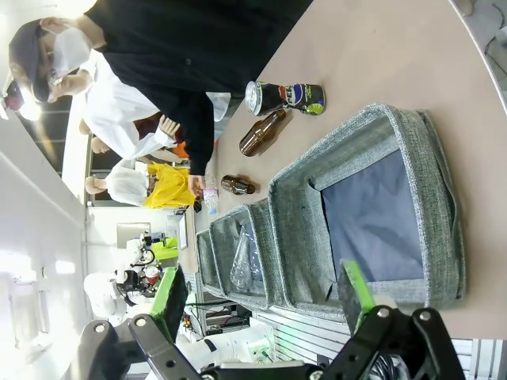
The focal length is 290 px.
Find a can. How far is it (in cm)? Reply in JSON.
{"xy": [264, 98], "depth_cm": 43.2}
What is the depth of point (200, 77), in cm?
75.2
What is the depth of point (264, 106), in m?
0.440
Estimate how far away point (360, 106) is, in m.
0.394
